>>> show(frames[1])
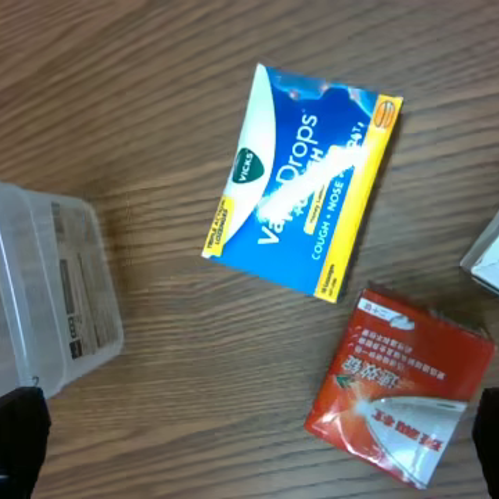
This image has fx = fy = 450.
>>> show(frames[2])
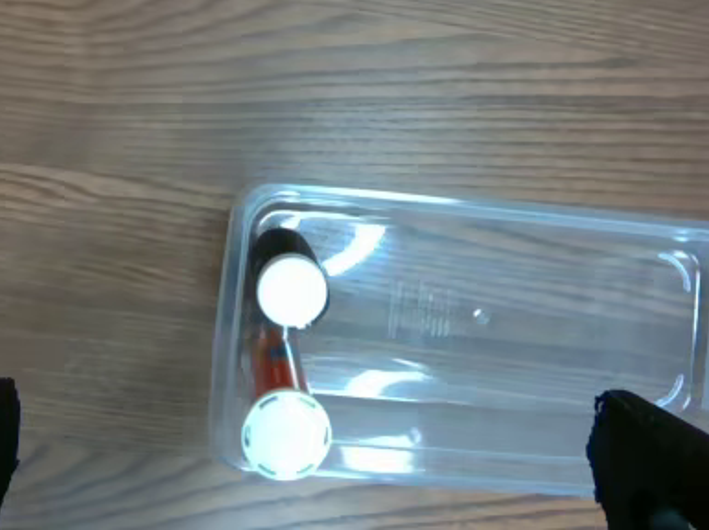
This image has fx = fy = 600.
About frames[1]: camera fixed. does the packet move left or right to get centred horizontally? Left
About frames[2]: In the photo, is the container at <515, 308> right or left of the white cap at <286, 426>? Right
